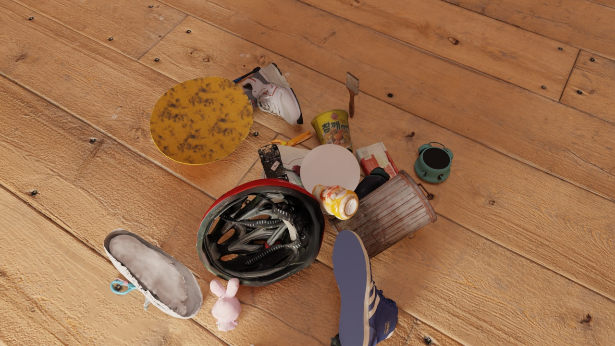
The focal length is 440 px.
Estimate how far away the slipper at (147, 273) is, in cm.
92.8
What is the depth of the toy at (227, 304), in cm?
90.9
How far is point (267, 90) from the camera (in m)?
1.153
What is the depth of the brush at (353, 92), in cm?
115.3
